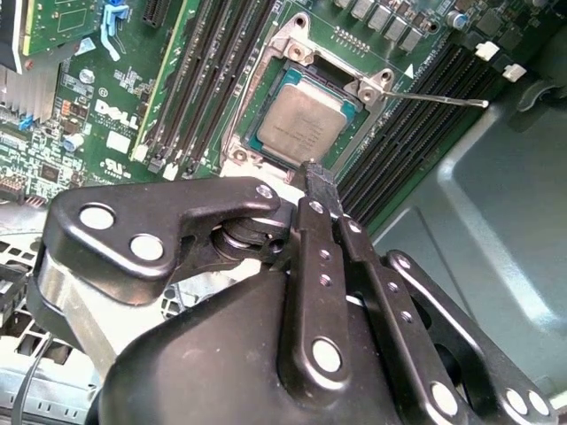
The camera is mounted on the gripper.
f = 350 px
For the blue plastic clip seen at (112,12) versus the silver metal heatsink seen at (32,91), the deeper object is the silver metal heatsink.
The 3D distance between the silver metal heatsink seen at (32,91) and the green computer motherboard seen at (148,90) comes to 62 millimetres.
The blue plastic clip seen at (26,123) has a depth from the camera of 206 millimetres.
